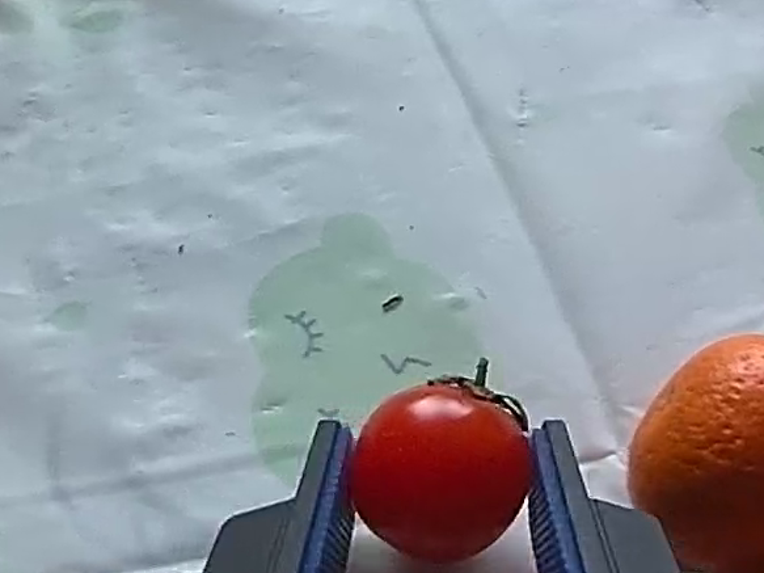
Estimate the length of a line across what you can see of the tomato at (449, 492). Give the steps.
Real size ≈ 2.7 cm
Opposite edges: (412, 388), (472, 555)
Size in the image = √((472 − 412)² + (555 − 388)²) = 177 px
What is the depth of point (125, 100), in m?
0.190
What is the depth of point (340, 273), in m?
0.162
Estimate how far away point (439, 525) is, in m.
0.112
